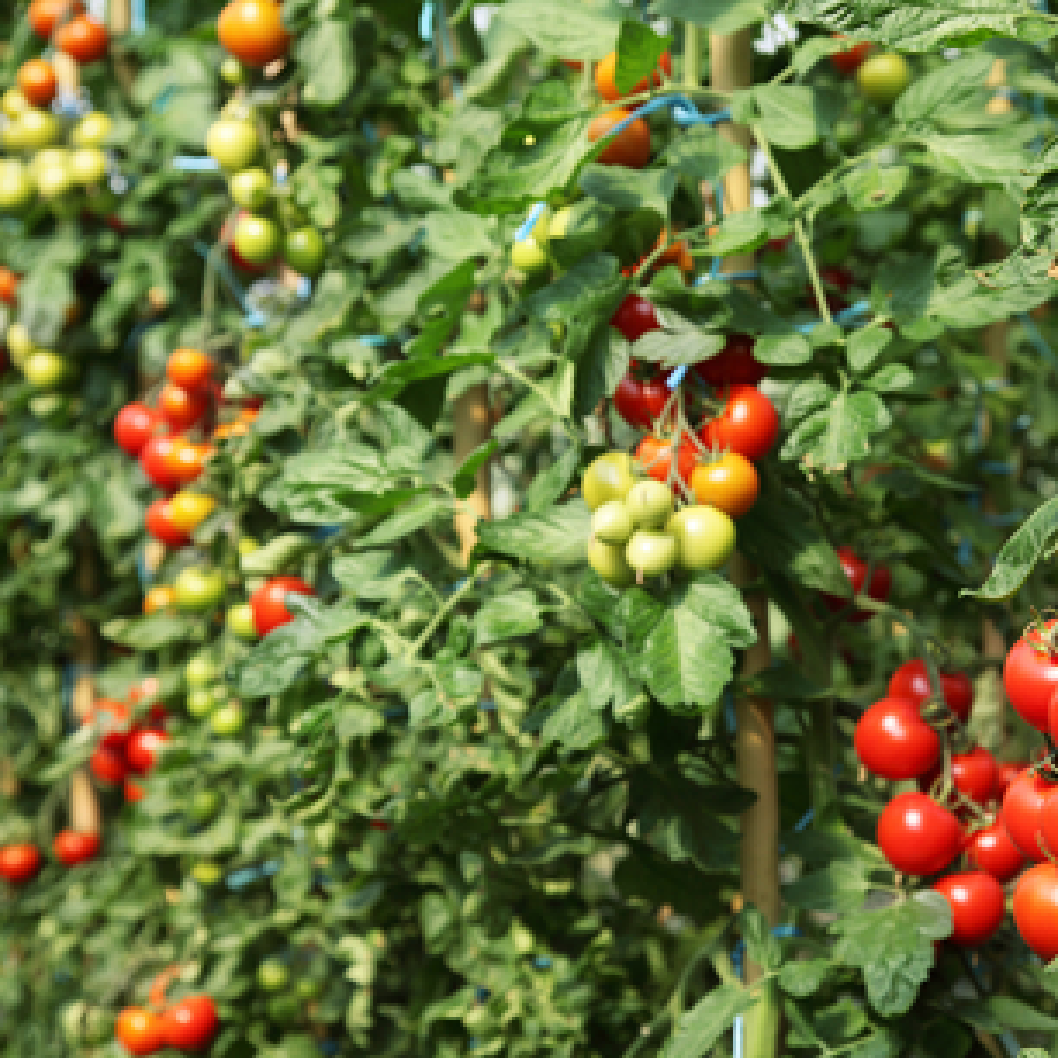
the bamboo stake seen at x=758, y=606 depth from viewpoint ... 1.191 m
